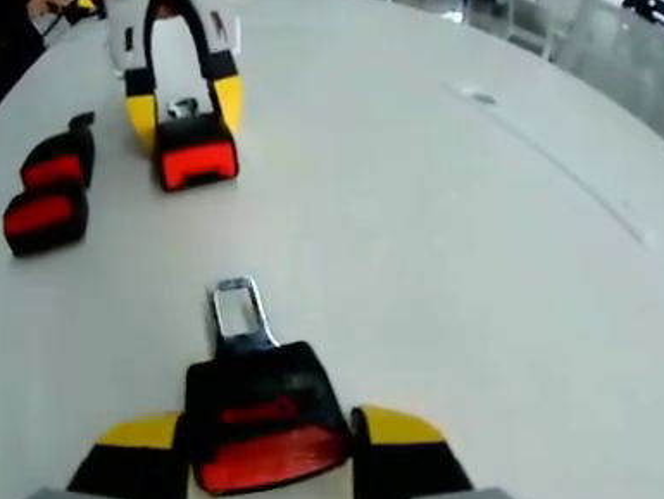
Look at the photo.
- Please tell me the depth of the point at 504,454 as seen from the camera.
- It's roughly 4.8in from the lens.
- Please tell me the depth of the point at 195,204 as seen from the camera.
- It's roughly 8.1in from the lens.
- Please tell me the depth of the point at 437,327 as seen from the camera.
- It's roughly 6.4in from the lens.
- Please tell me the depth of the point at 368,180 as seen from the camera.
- It's roughly 9.4in from the lens.
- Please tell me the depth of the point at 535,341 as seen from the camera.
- It's roughly 6.4in from the lens.
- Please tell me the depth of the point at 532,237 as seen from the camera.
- It's roughly 8.6in from the lens.
